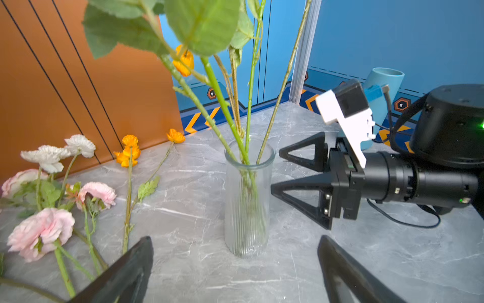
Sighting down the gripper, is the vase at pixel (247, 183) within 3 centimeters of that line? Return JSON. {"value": false}
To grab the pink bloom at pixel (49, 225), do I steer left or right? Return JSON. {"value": "left"}
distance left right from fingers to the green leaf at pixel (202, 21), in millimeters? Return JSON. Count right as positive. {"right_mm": -16}
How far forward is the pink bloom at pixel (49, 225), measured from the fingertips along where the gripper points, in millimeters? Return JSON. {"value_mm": 145}
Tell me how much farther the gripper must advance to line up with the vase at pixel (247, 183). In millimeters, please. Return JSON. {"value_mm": 113}
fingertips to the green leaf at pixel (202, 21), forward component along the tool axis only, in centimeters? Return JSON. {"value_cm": 4.4}
